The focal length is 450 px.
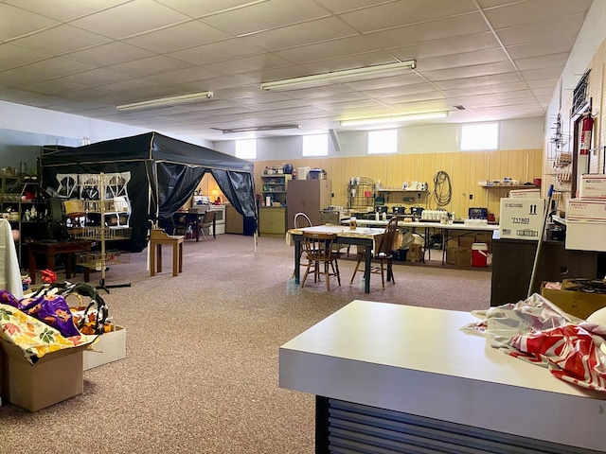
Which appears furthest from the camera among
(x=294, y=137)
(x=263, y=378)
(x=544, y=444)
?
(x=294, y=137)

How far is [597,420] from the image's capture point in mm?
973

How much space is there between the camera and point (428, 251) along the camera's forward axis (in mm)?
9250

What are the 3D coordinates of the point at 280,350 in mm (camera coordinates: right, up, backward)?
(-63, -352, -1279)

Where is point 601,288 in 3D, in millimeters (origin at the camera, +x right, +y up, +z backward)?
(1531, -313, -2299)

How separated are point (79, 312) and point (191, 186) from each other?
12.8 feet

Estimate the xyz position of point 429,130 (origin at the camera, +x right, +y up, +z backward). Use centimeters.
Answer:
(293, 223, -1039)

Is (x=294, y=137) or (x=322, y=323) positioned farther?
(x=294, y=137)

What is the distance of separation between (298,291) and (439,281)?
221cm

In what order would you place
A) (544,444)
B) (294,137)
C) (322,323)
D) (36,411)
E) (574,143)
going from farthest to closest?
(294,137)
(574,143)
(36,411)
(322,323)
(544,444)

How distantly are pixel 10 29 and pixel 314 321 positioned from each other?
424 cm

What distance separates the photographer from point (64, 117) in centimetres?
907

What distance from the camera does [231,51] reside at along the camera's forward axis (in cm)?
515

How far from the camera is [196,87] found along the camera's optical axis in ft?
22.6

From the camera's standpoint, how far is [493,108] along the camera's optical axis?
828cm

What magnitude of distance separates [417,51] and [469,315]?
419 centimetres

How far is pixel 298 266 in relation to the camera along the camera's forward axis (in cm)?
634

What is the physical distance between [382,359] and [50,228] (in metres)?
6.58

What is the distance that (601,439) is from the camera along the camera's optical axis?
97 cm

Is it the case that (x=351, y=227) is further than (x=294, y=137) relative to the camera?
No

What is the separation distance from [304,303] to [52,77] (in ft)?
15.8

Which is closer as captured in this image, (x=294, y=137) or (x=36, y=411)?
(x=36, y=411)

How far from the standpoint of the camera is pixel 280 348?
1289 mm
